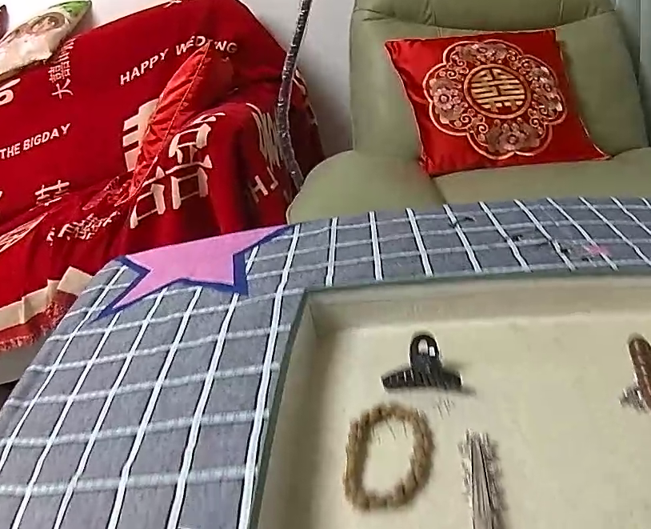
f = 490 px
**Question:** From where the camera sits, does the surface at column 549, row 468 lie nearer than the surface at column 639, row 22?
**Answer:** yes

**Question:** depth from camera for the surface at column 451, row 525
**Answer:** about 183 millimetres

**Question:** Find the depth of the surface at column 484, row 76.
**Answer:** about 1006 millimetres

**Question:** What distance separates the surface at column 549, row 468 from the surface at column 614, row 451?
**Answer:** about 37 millimetres

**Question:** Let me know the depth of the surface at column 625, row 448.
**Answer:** about 198 millimetres

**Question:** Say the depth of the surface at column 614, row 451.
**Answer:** about 198 millimetres

